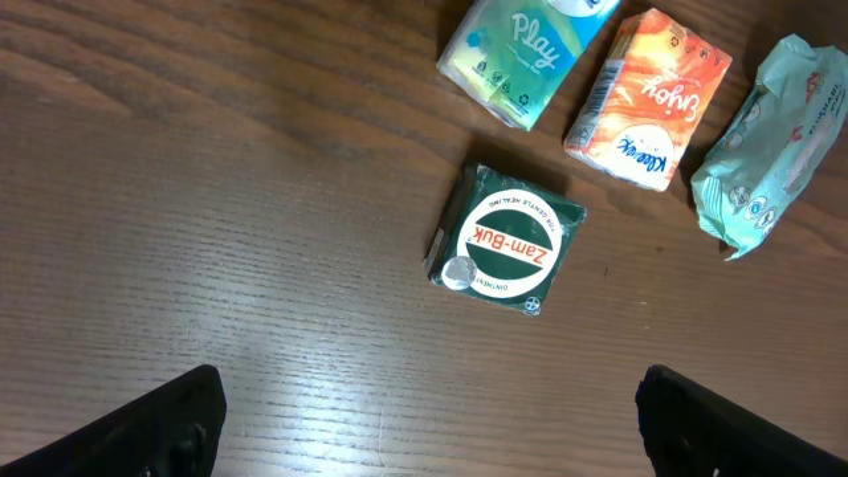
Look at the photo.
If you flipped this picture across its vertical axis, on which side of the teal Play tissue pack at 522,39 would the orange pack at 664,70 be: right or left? left
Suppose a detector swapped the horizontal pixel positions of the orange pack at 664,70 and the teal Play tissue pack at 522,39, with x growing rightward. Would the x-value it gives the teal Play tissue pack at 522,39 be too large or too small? too large
